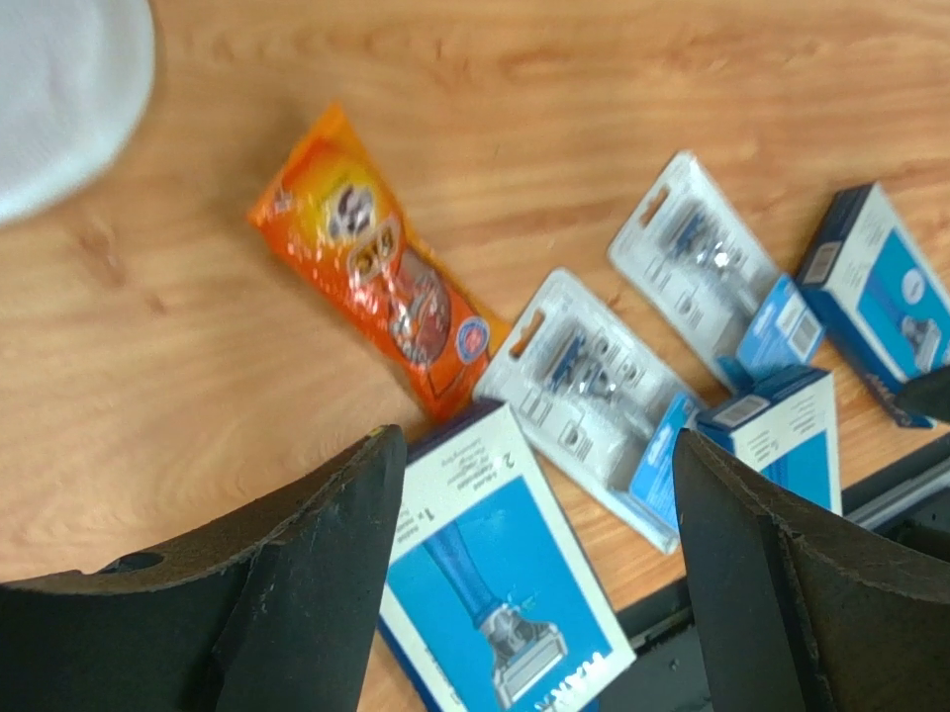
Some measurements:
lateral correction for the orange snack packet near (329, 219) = left
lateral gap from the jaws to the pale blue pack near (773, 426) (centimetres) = right: 15.2
